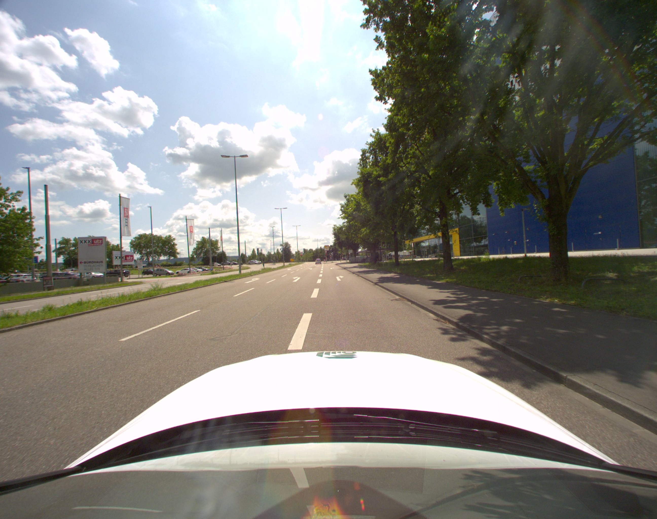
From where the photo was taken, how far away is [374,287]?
43.2ft

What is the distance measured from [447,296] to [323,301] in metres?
4.34

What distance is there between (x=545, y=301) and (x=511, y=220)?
31.1 meters

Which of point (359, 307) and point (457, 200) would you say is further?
point (457, 200)

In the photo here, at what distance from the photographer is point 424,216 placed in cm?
1828

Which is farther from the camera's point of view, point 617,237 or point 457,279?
point 617,237

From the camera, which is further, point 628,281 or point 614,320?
point 628,281

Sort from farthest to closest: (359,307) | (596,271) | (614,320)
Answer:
(596,271), (359,307), (614,320)

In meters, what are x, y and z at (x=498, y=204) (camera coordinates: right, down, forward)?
(12.92, -4.17, 19.24)

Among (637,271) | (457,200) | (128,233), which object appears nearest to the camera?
(637,271)

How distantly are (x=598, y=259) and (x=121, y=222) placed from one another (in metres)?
44.9

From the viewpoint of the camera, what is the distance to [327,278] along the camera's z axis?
20.3 meters

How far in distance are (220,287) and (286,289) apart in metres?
4.67

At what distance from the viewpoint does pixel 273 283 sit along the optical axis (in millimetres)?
16630

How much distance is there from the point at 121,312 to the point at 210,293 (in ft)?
14.4

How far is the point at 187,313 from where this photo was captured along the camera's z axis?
7667mm

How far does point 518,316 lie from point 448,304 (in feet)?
6.02

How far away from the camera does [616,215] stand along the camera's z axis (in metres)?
20.6

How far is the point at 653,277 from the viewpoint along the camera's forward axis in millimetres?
8064

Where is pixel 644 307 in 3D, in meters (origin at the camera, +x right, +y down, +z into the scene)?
(6.08, 0.94, 4.79)

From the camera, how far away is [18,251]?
19436 millimetres

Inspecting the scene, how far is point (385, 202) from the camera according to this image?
55.4 feet

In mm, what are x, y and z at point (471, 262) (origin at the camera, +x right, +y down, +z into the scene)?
(11024, 350, 19581)
